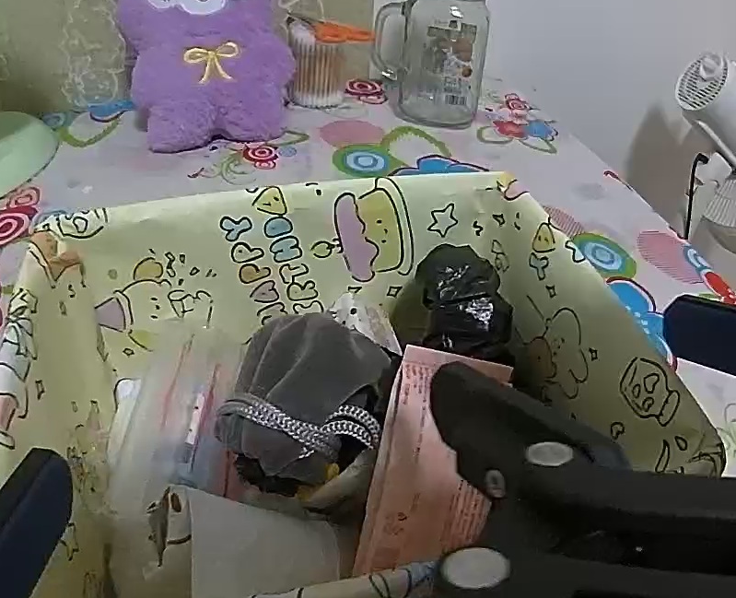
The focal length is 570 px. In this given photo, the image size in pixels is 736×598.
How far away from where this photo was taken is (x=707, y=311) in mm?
141

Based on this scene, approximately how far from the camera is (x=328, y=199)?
0.215 meters

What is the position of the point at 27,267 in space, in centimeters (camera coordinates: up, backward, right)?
(1.1, -16.3, -11.2)

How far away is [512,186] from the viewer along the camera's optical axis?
0.757 ft

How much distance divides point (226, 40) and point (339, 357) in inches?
13.51

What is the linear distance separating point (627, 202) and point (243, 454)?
393mm

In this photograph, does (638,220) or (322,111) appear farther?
(322,111)

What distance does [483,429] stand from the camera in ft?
0.332

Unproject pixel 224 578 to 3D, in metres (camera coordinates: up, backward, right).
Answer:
(-0.071, -0.128, -0.034)

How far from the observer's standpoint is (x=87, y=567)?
141 mm

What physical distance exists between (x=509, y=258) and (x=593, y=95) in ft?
1.970

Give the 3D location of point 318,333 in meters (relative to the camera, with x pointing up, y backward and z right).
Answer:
(-0.010, -0.166, -0.014)

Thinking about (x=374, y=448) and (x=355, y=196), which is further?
(x=355, y=196)

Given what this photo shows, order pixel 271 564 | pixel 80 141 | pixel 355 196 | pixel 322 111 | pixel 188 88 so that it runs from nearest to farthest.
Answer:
pixel 271 564, pixel 355 196, pixel 188 88, pixel 80 141, pixel 322 111

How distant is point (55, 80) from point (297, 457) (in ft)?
1.662

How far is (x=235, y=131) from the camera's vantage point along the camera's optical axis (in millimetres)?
440

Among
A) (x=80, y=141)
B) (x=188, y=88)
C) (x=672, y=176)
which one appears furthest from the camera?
(x=672, y=176)

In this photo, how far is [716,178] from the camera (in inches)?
25.82

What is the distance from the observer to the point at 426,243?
239 mm

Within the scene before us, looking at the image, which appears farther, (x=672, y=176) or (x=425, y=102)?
(x=672, y=176)

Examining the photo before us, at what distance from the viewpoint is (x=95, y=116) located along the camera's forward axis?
0.485 metres

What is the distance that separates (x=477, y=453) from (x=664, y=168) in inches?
36.44

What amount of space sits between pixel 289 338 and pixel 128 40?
0.382 metres
